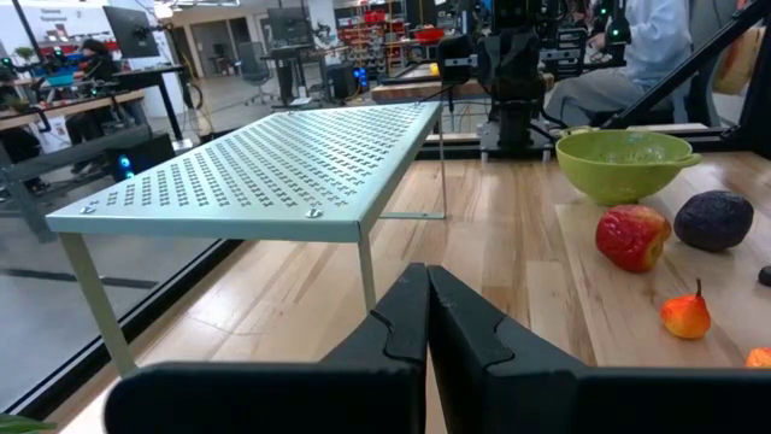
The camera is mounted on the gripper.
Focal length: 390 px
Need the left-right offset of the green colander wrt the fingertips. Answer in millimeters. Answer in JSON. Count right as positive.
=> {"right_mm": 241}
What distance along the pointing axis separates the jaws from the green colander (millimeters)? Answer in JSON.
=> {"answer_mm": 341}
